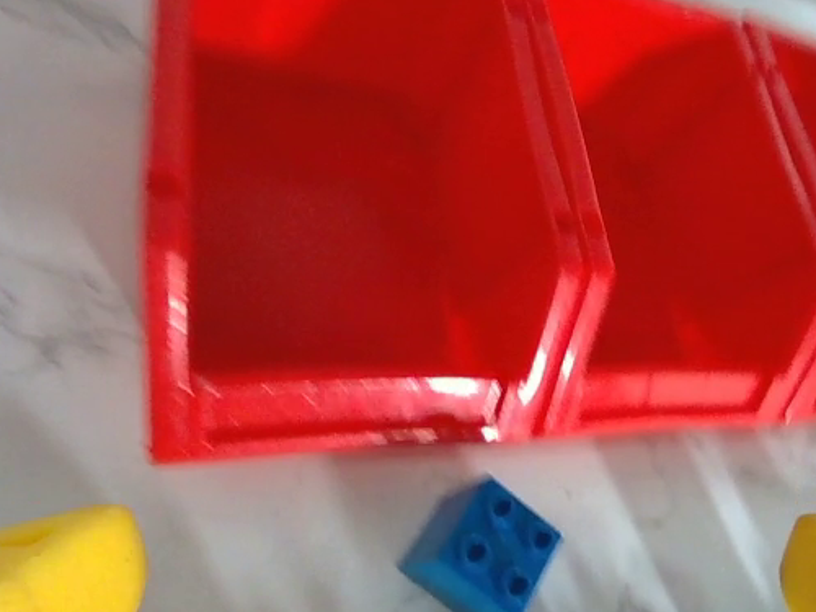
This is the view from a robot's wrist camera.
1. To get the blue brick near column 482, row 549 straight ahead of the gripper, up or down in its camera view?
down
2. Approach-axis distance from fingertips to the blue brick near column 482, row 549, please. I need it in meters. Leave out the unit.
0.066
